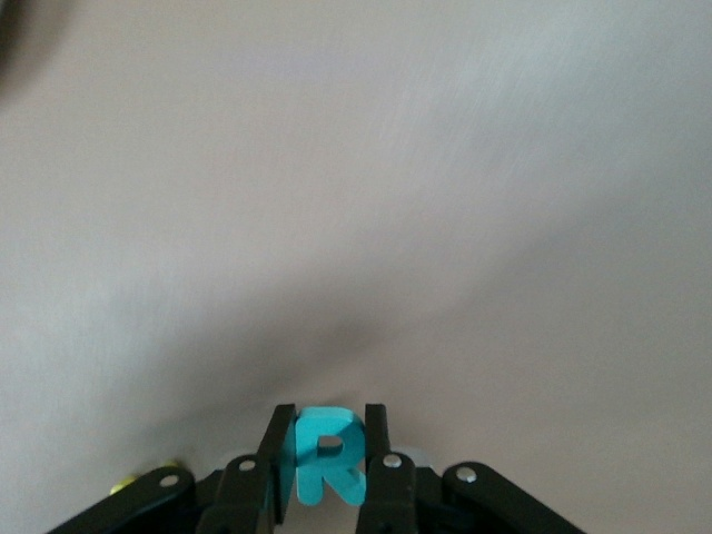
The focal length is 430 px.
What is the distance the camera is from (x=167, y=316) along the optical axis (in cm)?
19.0

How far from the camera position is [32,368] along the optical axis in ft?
0.64

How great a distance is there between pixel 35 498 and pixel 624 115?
0.32 metres

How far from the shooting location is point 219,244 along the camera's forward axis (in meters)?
0.19

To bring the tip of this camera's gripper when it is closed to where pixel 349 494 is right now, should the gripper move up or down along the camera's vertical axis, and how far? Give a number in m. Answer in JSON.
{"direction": "down", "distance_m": 0.022}

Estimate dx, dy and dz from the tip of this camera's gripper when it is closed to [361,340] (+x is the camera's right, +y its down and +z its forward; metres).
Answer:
(0.012, -0.028, 0.026)

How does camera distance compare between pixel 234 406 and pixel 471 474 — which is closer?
pixel 471 474

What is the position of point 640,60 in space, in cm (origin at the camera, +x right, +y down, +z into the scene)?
(11.4, -8.4, 17.3)

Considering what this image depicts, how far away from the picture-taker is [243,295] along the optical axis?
18.8 centimetres

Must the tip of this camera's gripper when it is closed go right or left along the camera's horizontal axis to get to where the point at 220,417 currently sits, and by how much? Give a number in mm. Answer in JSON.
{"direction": "left", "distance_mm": 52}

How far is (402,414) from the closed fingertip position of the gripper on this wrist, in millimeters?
43

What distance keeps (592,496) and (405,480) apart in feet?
0.46

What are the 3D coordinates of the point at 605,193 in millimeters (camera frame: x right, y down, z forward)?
(104, -32, 179)

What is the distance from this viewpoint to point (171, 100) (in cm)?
17.9

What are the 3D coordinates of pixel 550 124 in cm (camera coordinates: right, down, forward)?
(7.9, -6.0, 17.7)

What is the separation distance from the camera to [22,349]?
19.4 centimetres

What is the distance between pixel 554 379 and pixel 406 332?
0.227 feet

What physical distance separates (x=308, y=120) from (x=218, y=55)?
46mm

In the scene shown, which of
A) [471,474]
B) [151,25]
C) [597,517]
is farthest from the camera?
[597,517]

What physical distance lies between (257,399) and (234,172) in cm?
10.1

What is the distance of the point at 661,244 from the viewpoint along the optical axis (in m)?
0.18

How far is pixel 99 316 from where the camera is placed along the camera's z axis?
0.19m

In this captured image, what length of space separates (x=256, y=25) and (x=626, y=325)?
0.663 ft

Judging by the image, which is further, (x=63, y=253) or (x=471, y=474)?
(x=63, y=253)

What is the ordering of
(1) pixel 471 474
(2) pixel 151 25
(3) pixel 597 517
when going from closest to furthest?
(1) pixel 471 474 < (2) pixel 151 25 < (3) pixel 597 517

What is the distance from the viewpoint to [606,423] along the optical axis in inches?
7.55
